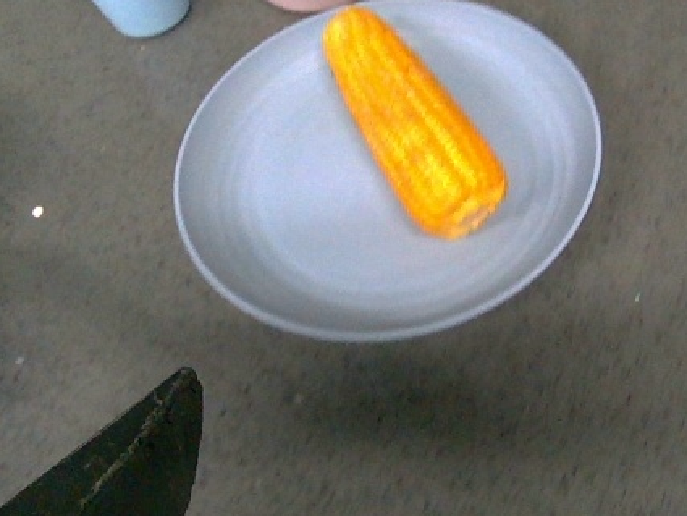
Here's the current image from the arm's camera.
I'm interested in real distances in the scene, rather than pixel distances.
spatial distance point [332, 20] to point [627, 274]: 21.8 cm
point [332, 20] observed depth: 37.4 cm
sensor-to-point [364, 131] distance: 33.5 cm
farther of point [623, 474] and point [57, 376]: point [57, 376]
